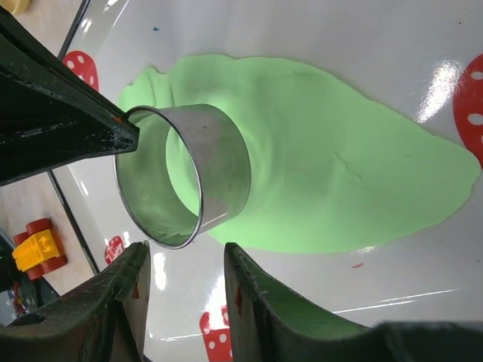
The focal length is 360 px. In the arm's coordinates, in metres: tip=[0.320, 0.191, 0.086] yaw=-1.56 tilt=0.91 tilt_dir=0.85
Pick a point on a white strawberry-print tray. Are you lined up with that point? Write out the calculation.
White strawberry-print tray: pixel (440, 57)
Where the gripper would land if it went straight down: (271, 210)
Error right in the image ≈ 0.067 m
Error up in the image ≈ 0.075 m
Image right, in the arm's axes = (cos(yaw), sin(yaw)) = (cos(-1.56), sin(-1.56)) = (0.011, -1.000)
Image up, in the arm's axes = (-sin(yaw), cos(yaw)) = (1.000, 0.011)
Move = error right × image right + error up × image up = 0.067 × (0.011, -1.000) + 0.075 × (1.000, 0.011) = (0.076, -0.066) m
New position = tip + move = (0.320, 0.191) + (0.076, -0.066) = (0.396, 0.125) m
Length of the move = √(0.076² + (-0.066)²) = 0.101 m
Lined up (within 0.02 m)? 0.101 ≥ 0.02, so no
